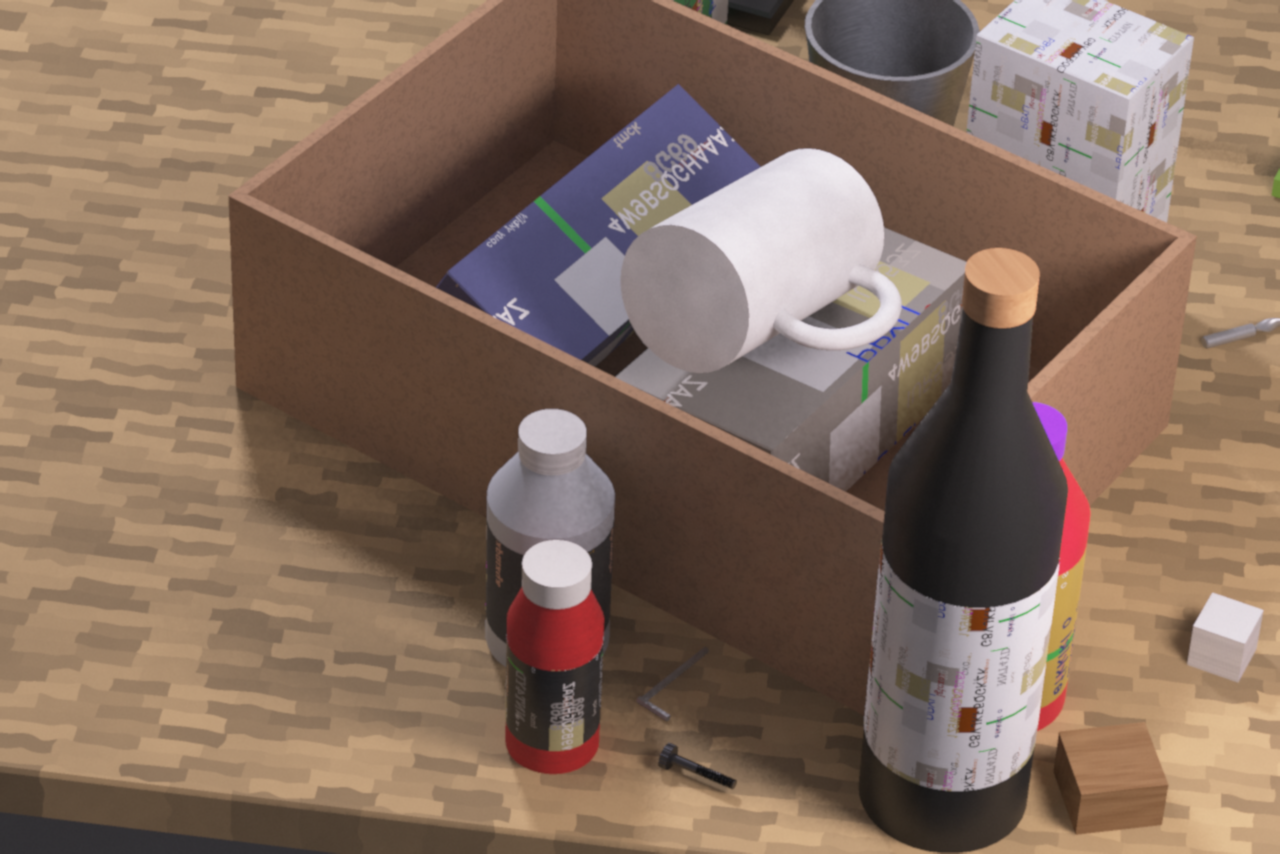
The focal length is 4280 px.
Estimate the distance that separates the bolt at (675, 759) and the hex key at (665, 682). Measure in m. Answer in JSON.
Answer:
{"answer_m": 0.05}
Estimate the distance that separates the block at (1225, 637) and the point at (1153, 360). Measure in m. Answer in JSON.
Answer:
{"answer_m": 0.16}
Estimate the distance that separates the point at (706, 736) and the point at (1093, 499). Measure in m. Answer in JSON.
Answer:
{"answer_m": 0.25}
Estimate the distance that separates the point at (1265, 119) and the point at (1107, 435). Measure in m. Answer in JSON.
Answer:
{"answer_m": 0.33}
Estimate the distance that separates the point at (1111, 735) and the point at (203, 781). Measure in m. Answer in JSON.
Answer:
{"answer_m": 0.41}
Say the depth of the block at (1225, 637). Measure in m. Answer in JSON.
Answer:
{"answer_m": 1.96}
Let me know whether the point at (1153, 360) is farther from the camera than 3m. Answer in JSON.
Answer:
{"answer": false}
